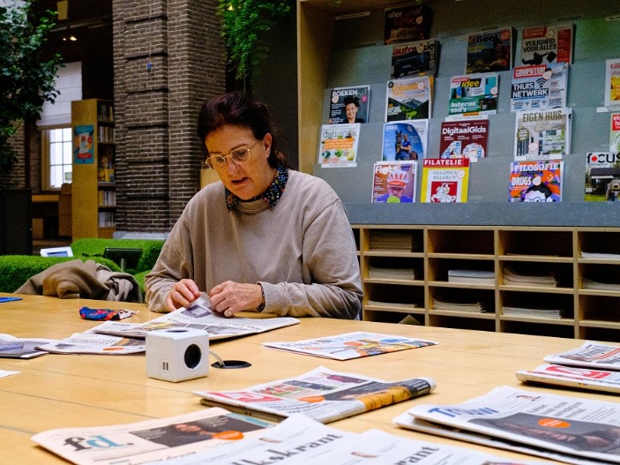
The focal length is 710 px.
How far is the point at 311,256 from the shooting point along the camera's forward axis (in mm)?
2260

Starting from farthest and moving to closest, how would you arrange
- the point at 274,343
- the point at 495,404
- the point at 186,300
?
1. the point at 186,300
2. the point at 274,343
3. the point at 495,404

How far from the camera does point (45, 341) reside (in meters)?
1.73

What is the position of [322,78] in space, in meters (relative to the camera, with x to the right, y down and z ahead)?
(0.09, -1.13, 5.20)

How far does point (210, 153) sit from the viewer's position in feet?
7.55

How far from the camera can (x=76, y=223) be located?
484 inches

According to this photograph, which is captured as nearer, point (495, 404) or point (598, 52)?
point (495, 404)

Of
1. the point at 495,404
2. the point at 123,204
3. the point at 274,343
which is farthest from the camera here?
the point at 123,204

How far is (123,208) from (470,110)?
5.75 meters

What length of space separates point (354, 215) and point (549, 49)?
1.58m

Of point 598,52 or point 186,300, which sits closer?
point 186,300

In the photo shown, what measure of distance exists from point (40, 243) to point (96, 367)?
44.5 ft

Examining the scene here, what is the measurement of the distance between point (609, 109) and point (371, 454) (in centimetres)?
377

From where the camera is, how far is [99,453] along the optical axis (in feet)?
2.87

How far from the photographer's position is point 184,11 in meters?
8.13

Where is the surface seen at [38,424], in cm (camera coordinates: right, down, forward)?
(-41, 29, 106)

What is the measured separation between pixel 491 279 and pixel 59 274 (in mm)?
2474

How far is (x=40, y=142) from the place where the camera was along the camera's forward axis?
16.0m

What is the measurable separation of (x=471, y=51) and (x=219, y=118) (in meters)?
2.86

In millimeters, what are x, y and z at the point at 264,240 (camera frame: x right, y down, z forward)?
(-153, 26, 2348)

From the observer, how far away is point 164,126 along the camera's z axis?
840 centimetres

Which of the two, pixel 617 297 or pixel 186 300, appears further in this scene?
pixel 617 297

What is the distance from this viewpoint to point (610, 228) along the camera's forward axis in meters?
3.70
